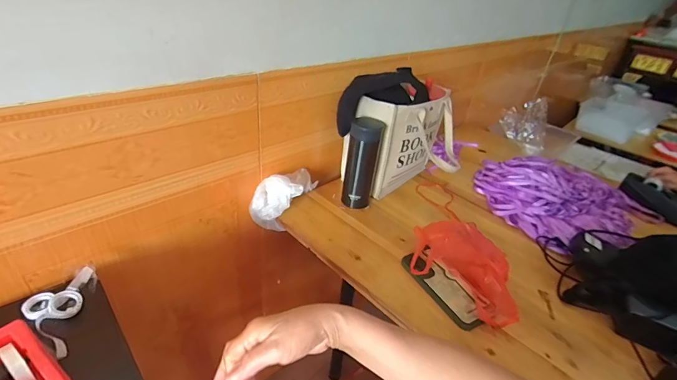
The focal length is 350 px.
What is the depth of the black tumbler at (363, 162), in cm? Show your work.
Edge pixels: (369, 117), (350, 208)
Actual size ≈ 20.0 cm
Apparent size = √((369 − 350)² + (208 − 117)²) = 93 px
Distance from the camera = focal length × actual size ÷ apparent size = 350 × 20.0 ÷ 93 = 75.3 cm
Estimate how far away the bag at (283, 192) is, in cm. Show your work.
Edge pixels: (305, 168), (261, 227)
Actual size ≈ 16.0 cm
Apparent size = √((305 − 261)² + (227 − 168)²) = 74 px
Distance from the camera = focal length × actual size ÷ apparent size = 350 × 16.0 ÷ 74 = 75.7 cm
